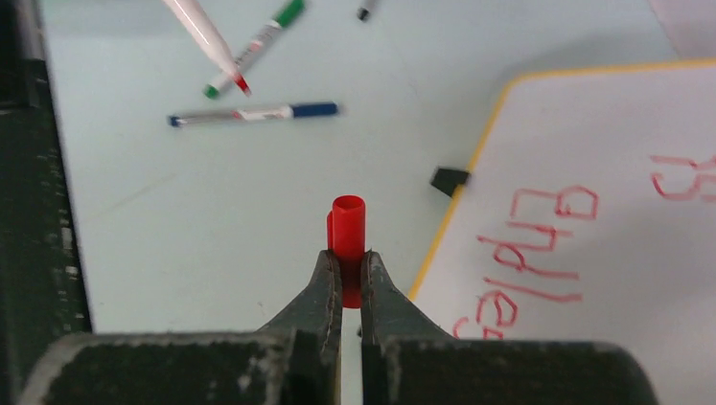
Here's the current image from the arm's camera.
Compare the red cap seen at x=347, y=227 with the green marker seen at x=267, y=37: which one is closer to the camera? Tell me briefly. The nearer one is the red cap.
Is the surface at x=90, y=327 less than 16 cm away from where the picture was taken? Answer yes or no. No.
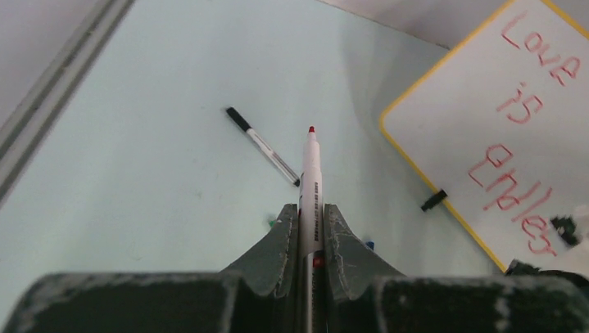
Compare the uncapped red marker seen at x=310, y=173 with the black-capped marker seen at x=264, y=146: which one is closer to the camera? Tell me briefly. The nearer one is the uncapped red marker.
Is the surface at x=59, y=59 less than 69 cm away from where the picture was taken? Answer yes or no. Yes.
